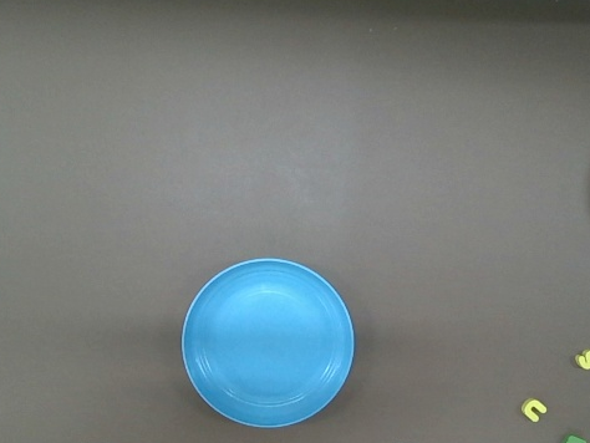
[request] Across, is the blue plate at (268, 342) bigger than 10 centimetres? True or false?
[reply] True
